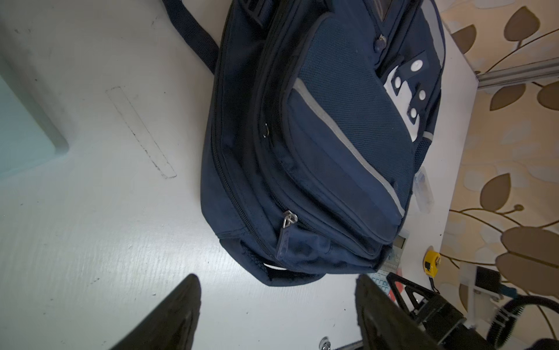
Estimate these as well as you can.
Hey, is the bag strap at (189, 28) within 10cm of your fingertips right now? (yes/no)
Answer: no
